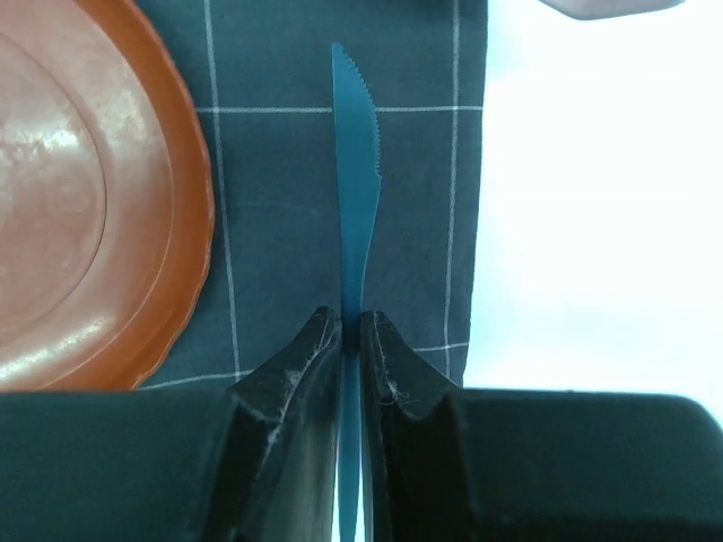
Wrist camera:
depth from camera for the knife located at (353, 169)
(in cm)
The camera sees the knife located at (353, 169) at a depth of 13.5 cm.
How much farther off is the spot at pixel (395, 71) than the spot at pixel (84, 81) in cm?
Taking the spot at pixel (84, 81) as the reference, the spot at pixel (395, 71) is farther away by 2.7 cm.
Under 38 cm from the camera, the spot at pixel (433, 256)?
Yep
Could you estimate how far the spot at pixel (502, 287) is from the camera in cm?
The spot at pixel (502, 287) has a depth from the camera of 20.7 cm.
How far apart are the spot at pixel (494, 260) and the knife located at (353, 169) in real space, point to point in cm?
distance from the spot at pixel (494, 260) to the knife located at (353, 169) is roughly 9.6 cm
